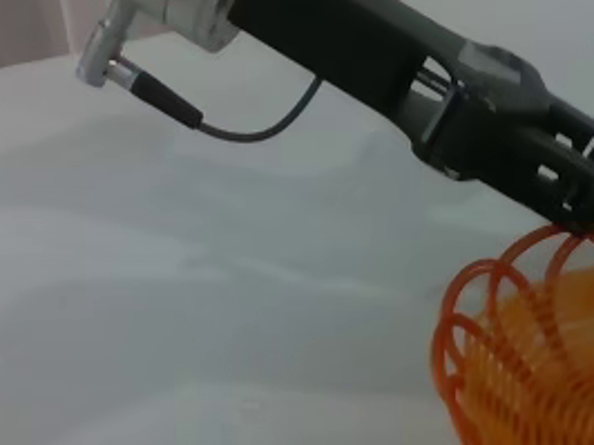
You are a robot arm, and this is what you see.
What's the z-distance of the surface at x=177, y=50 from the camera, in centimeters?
74.2 centimeters

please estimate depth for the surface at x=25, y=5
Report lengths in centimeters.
199.4 centimeters

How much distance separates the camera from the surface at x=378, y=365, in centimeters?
43.4 centimeters

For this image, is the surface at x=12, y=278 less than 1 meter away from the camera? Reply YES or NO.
YES

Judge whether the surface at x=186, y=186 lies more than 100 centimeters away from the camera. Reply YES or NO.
NO

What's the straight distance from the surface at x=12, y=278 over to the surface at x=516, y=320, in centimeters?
22.1 centimeters

